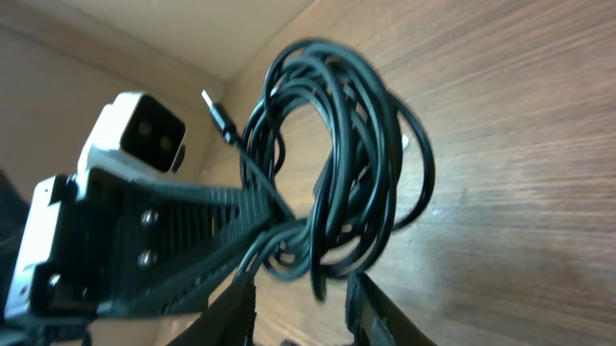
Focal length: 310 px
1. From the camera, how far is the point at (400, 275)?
around 250 mm
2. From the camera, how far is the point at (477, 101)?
around 240 mm
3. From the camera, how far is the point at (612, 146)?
around 168 mm
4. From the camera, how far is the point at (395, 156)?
around 98 mm
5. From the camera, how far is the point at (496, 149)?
around 218 mm
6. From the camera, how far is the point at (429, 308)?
around 222 mm
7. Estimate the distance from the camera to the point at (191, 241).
around 147 mm
